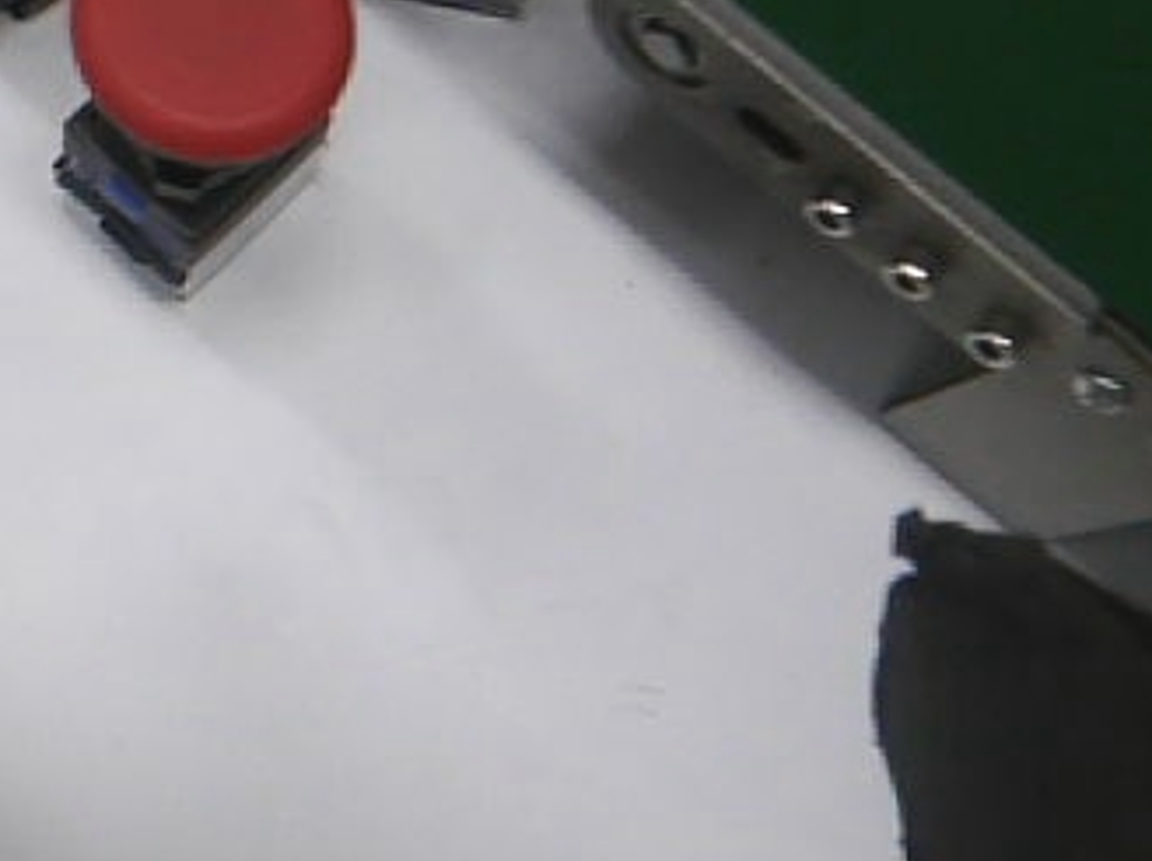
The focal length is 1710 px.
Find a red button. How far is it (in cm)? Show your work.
Location: (208, 1)
Opposite edges: (71, 29), (351, 29)
Apparent size = 351 − 71 = 280 px
Physical size ≈ 3.7 cm
Distance from the camera = focal length × physical size ÷ apparent size = 1710 × 3.7 ÷ 280 = 22.6 cm
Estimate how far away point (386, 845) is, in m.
0.271
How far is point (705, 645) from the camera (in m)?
0.287
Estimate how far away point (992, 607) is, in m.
0.100
